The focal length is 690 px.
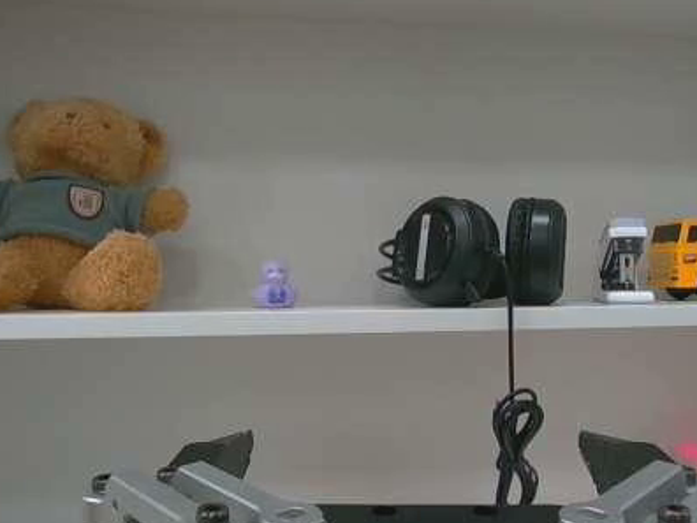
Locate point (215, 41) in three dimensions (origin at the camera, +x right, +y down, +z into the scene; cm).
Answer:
(-14.7, -24.5, 78.5)

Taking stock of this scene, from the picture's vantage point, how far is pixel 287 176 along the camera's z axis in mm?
790

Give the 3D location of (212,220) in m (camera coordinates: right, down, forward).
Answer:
(-0.151, -0.044, 0.780)

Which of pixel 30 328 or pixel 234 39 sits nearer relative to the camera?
pixel 30 328

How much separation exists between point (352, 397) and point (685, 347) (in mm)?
414

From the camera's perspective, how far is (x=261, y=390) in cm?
77.5

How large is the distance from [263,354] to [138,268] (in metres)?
0.237

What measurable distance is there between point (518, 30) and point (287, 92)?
11.15 inches

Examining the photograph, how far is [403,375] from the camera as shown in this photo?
2.591 ft

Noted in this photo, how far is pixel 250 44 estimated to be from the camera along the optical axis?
789mm

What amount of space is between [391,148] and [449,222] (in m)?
0.231

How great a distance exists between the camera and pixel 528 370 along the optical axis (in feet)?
2.636

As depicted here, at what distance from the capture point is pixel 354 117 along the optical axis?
2.620ft

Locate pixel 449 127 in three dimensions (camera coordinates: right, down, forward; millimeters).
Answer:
(119, -156, 809)

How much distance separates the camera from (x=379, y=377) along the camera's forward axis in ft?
2.582

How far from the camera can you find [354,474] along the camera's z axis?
782 millimetres

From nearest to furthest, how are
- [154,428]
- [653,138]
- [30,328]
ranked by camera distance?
[30,328] → [154,428] → [653,138]

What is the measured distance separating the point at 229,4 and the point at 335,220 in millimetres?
259

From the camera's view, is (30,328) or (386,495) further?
(386,495)

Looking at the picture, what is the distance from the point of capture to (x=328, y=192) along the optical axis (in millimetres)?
794

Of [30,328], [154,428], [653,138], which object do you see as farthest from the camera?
[653,138]

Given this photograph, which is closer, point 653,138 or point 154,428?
point 154,428
